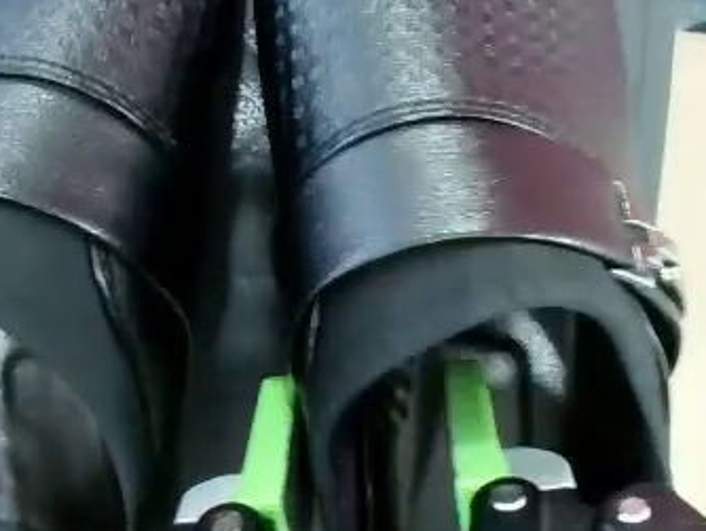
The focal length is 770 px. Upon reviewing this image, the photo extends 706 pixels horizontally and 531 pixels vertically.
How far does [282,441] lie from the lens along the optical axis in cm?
12.2

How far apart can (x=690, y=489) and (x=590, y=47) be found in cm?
23.2

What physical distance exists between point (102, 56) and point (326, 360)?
0.07 metres

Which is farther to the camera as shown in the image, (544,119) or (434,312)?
(544,119)

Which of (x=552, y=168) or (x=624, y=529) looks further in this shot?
(x=552, y=168)

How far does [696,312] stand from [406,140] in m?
0.23

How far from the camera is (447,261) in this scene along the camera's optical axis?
0.10 metres

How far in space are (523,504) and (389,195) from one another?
48 mm

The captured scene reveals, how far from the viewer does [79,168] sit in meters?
0.13

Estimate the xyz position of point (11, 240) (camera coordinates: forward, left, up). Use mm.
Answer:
(115, 55, 3)

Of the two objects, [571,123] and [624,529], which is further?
[571,123]

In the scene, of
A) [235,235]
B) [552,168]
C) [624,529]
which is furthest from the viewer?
[235,235]

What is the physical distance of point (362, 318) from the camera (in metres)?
0.11

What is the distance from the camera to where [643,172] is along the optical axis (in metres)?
0.20

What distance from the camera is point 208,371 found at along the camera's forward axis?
0.20 m

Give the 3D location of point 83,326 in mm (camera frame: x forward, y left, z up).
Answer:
(119, 43, -10)

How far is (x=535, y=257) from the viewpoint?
104 mm

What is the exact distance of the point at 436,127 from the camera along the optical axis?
0.383 ft

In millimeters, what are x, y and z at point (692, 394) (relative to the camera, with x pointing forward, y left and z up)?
(299, -142, -56)

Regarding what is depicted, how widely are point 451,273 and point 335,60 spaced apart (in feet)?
0.14

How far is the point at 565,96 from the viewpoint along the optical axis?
0.13 m

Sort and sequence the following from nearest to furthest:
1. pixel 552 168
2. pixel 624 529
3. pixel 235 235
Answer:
pixel 624 529
pixel 552 168
pixel 235 235
